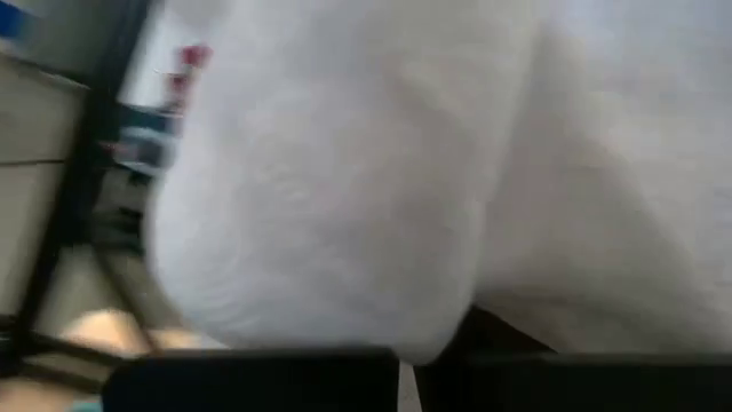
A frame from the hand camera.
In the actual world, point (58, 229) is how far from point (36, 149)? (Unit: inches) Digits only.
149.3
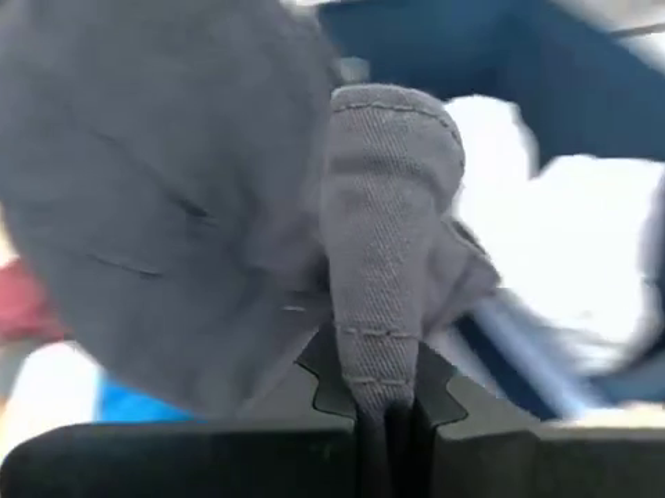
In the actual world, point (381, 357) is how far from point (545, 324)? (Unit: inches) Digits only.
14.2
